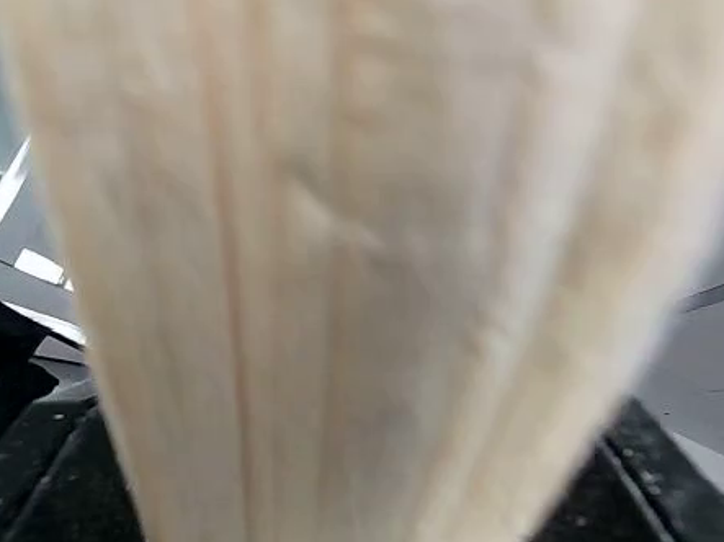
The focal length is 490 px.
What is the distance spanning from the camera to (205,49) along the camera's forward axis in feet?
0.13

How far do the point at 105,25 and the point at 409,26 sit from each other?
0.02 meters

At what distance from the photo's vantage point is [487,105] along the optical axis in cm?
4.2

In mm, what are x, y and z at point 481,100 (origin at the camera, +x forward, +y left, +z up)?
(42, -9, 13)

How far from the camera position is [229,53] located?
41 millimetres

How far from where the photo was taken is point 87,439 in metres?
0.06

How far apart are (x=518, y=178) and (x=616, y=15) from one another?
1.4 cm

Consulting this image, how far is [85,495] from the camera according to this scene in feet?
0.19

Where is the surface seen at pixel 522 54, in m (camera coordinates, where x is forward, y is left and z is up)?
(0.042, -0.012, 0.016)

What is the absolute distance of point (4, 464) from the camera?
0.06m

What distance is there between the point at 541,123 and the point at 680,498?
4.5 centimetres

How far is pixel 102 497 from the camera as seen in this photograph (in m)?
0.06

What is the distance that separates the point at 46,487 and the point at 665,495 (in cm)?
7.1

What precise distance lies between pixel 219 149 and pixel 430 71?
1.8 centimetres

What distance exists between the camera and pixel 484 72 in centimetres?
4.2

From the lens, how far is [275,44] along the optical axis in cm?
4.1

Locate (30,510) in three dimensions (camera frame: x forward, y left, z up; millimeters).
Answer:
(49, 37, -26)
